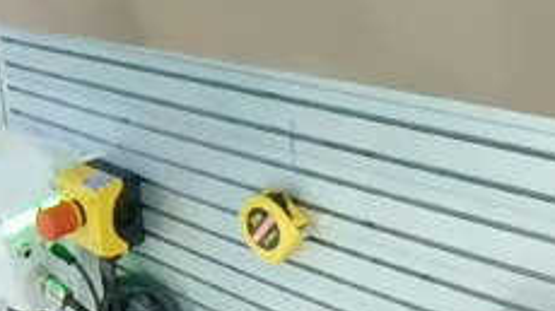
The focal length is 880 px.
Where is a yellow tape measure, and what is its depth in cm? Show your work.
Location: (273, 225)
Endpoints: (247, 200), (297, 250)
Span in the image = sqrt((297 - 247)**2 + (250 - 200)**2) = 71 px
Actual span ~ 6.1 cm
Depth = focal length * actual span / span in the image = 880 * 6.1 / 71 = 75.6 cm
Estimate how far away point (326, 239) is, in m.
0.729
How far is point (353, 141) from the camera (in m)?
0.678
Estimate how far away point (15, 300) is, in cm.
98.2
